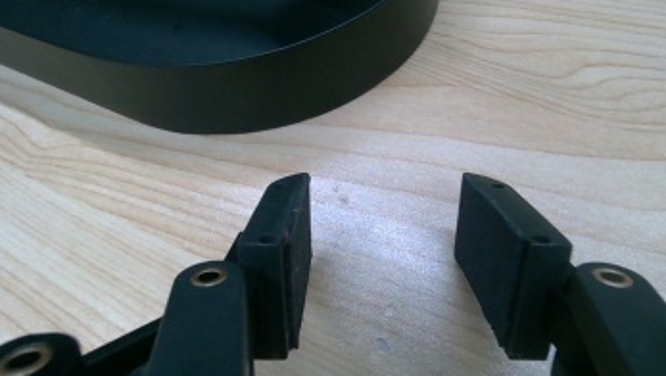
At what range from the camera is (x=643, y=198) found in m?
0.109

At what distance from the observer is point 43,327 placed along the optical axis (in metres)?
0.112

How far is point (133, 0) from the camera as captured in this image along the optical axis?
0.596ft

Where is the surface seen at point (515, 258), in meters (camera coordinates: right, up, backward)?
(0.031, -0.012, -0.069)

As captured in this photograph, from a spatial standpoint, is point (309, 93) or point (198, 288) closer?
point (198, 288)

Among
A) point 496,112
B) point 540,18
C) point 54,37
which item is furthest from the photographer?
point 54,37

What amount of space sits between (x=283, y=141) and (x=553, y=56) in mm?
97

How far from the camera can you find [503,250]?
73mm

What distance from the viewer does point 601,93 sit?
0.130 metres

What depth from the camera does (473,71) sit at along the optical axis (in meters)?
0.141

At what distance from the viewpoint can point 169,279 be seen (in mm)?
115

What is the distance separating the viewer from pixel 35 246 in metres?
0.125

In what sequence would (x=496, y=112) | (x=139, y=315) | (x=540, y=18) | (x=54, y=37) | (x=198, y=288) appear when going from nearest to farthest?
1. (x=198, y=288)
2. (x=139, y=315)
3. (x=496, y=112)
4. (x=540, y=18)
5. (x=54, y=37)

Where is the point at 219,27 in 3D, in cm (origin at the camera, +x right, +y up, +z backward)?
(-4.4, 6.3, -16.5)

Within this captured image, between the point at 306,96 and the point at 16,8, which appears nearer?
the point at 306,96

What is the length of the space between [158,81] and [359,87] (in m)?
0.060

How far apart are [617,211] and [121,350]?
118mm

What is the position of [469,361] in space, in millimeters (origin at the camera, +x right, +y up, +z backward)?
(31, -40, -94)

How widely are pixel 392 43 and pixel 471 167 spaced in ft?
0.153

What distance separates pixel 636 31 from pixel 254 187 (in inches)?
5.59

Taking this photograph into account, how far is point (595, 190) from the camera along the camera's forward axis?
112mm

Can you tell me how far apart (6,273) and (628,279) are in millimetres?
151

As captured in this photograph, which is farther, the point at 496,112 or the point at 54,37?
the point at 54,37
